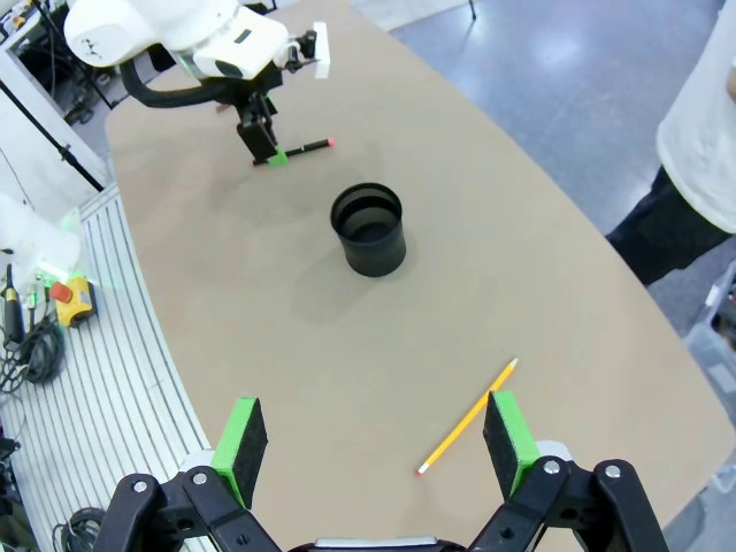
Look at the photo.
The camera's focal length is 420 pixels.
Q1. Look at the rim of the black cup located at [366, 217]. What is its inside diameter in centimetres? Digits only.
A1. 7.5

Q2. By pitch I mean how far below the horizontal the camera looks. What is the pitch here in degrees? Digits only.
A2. 67

